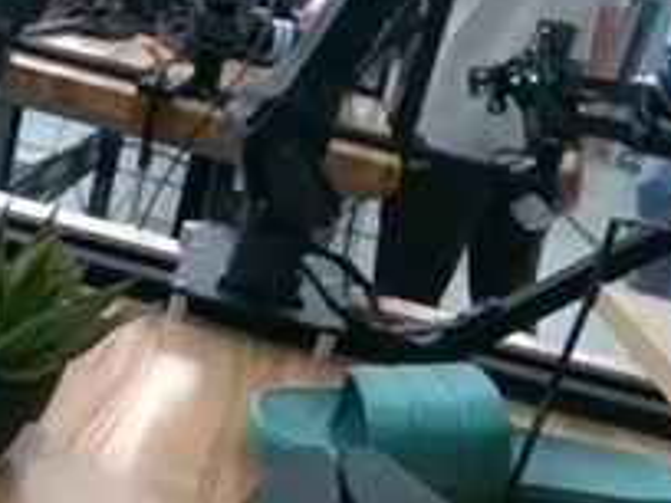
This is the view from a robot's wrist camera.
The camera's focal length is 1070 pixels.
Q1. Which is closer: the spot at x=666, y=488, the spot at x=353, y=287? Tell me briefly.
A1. The spot at x=666, y=488, I think.

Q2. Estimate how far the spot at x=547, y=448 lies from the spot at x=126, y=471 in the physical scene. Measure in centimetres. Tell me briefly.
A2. ~25 cm

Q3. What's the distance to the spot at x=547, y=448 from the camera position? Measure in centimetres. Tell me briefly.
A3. The depth is 63 cm.

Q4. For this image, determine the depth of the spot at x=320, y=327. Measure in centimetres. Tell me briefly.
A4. Roughly 76 cm.

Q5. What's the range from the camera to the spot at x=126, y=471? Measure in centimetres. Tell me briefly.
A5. 52 cm.

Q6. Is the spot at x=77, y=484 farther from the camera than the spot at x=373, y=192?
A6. no

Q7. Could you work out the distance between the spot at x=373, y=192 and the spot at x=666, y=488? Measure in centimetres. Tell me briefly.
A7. Straight line: 29 cm.

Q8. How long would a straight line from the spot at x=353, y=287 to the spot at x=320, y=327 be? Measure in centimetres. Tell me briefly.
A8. Best guess: 7 cm.

